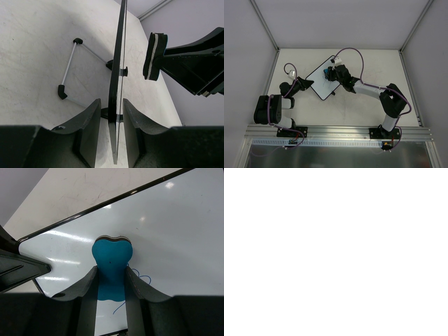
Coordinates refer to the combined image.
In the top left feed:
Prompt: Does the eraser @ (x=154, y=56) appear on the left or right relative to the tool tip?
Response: right

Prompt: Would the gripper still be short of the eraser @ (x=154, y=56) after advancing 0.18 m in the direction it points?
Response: no

